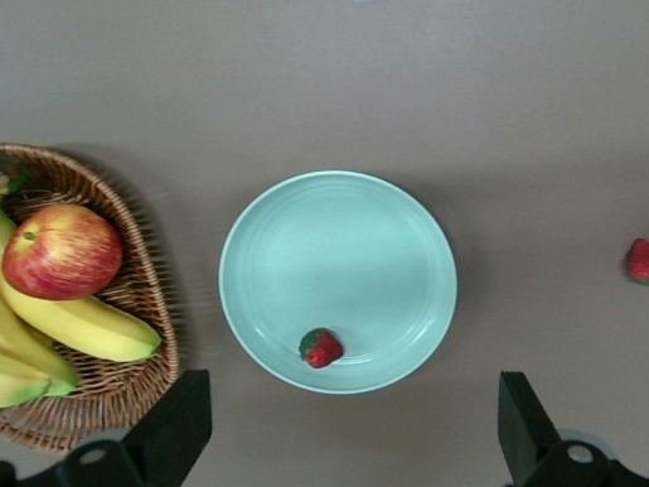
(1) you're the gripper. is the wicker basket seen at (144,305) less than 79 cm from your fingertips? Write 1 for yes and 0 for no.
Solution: 1
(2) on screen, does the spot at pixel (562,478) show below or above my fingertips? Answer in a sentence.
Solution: The spot at pixel (562,478) appears below the fingertips in the photo.
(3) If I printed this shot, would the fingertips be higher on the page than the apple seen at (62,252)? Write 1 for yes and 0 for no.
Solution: 0.
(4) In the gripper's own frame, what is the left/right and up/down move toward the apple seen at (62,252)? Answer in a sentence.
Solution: 22.5 cm to the left and 0.5 cm up should do it.
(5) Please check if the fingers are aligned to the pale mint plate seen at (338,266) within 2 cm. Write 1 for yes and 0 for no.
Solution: 0
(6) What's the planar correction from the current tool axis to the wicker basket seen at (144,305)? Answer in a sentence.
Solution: Move the gripper 20.2 cm to the left and 5.5 cm down.
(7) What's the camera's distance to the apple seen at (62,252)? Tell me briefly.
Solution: Approximately 35.1 cm.
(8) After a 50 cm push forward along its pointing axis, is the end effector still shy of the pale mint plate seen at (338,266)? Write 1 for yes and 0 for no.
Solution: 0
